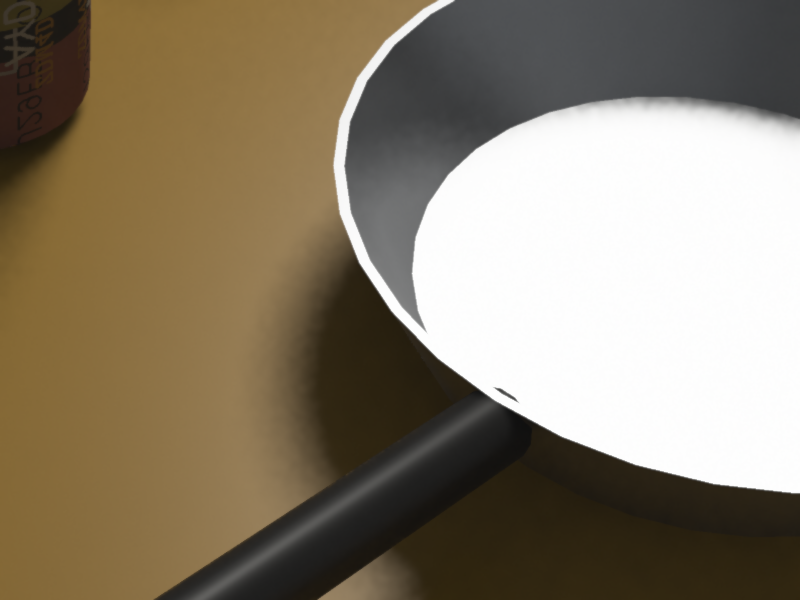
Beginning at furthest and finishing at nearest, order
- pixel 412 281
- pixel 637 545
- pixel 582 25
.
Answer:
1. pixel 582 25
2. pixel 412 281
3. pixel 637 545

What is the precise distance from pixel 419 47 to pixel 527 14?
4.7 cm

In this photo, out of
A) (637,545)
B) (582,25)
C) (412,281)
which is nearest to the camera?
(637,545)

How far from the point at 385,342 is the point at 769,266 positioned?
0.411ft

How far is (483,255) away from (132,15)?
16.0 cm

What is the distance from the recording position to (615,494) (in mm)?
717

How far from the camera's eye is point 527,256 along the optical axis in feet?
2.618

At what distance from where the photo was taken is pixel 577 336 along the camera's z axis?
0.774m

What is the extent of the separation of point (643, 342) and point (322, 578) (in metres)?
0.177

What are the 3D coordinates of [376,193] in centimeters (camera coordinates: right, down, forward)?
(-0.7, -3.2, 77.7)

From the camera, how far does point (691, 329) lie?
781 mm

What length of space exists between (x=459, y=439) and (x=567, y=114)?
201mm

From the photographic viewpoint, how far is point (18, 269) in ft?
2.555

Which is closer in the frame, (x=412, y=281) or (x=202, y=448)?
(x=202, y=448)

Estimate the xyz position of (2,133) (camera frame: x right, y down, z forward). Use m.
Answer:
(-0.123, -0.051, 0.805)

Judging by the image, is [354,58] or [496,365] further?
[354,58]

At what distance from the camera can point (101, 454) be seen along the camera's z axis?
0.728 meters

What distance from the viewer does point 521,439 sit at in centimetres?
69.5

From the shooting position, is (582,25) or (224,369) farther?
(582,25)

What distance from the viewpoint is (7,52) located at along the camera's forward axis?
78.4 centimetres

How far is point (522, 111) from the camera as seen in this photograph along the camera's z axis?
2.768 ft

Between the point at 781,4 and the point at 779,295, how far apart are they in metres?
0.112

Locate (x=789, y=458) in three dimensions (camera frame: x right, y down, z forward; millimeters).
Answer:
(111, 45, 746)
